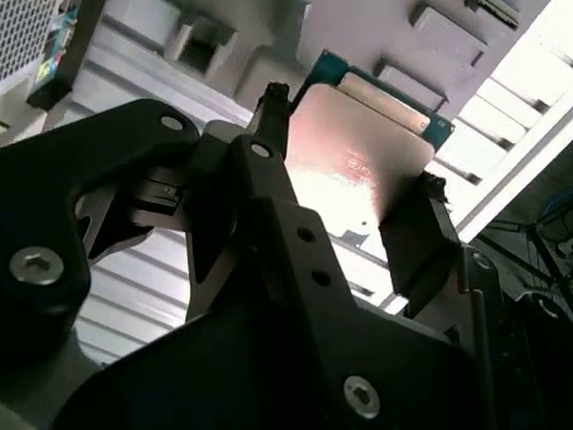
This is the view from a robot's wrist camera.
Which one is deeper in the image, point x=364, y=384 or the cpu at x=355, y=157?
The cpu at x=355, y=157.

Say which is more distant from the camera: point x=33, y=126 or point x=397, y=323.
Point x=33, y=126.

Estimate the real-world distance between point x=557, y=265 and the cpu at x=355, y=157.
122.6 centimetres.

